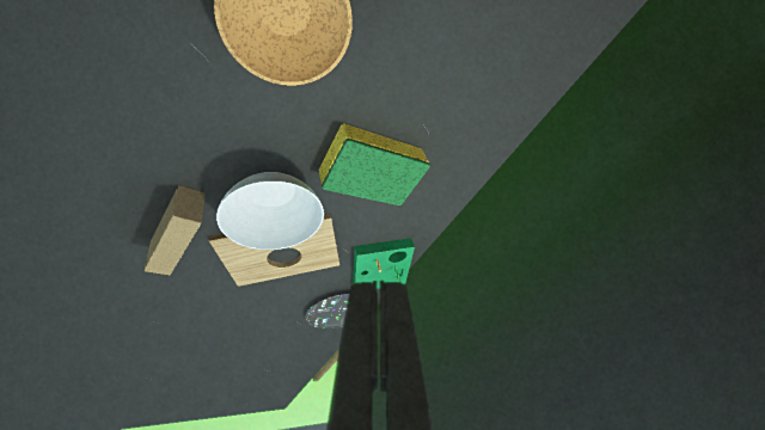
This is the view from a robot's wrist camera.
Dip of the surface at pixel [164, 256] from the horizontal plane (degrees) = 0
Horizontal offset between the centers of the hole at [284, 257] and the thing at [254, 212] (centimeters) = 13.6
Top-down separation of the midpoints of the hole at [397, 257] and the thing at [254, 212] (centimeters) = 24.3
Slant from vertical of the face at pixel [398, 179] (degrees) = 90
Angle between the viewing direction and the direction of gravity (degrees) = 51
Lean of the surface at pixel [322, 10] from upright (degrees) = 49
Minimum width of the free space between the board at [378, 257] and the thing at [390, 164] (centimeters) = 12.1
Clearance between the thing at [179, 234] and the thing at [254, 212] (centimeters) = 1.7
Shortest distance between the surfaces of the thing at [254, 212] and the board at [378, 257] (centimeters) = 12.6
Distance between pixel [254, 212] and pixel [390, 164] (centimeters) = 18.2
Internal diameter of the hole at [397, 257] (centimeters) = 3.2
